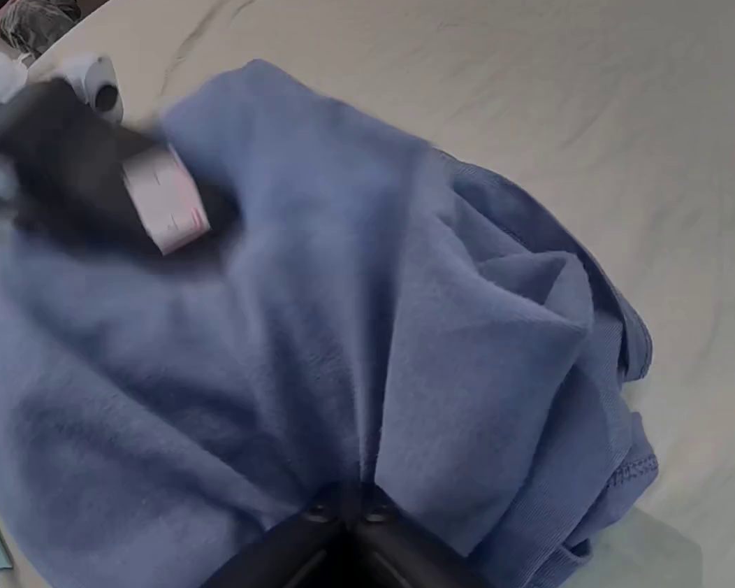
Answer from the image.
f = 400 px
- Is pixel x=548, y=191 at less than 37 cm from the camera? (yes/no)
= yes
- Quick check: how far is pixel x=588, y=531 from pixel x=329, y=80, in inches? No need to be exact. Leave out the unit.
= 10
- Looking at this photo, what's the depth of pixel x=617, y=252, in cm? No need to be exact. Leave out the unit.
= 14
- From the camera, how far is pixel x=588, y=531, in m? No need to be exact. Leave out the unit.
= 0.09
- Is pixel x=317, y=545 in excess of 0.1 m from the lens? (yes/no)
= no
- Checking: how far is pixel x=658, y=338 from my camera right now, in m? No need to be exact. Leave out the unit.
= 0.12
